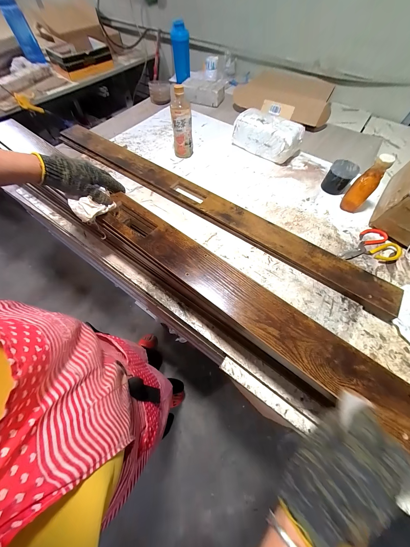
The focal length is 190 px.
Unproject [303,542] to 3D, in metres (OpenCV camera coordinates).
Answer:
(0.097, 0.267, 0.187)

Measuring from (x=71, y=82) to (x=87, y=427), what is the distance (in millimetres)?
2071

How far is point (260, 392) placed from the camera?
386 millimetres

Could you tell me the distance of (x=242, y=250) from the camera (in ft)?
1.773

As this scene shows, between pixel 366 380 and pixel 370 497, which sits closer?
pixel 370 497

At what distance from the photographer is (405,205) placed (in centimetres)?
50.3

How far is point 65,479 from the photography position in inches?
5.93

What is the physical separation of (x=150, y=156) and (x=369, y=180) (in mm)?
754

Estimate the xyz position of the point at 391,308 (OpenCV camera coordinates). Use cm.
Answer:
(43.9, 8.2, 44.5)

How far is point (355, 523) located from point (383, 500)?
0.035m

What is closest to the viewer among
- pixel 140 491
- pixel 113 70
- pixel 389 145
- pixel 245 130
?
pixel 245 130

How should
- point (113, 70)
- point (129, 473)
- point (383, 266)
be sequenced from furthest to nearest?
point (113, 70)
point (383, 266)
point (129, 473)

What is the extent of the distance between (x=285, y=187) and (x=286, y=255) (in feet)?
1.031

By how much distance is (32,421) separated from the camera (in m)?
0.153

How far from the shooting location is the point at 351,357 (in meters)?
0.295

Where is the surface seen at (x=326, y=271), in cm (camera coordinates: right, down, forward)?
(31.3, -0.5, 48.5)

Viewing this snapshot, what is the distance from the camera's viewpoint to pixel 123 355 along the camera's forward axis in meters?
0.406

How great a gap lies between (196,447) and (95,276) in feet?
4.556

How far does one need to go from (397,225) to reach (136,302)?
1433 mm

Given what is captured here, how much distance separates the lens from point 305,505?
20.1 cm

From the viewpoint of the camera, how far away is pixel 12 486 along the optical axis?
0.427ft

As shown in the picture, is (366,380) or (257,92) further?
(257,92)

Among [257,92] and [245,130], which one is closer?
[245,130]
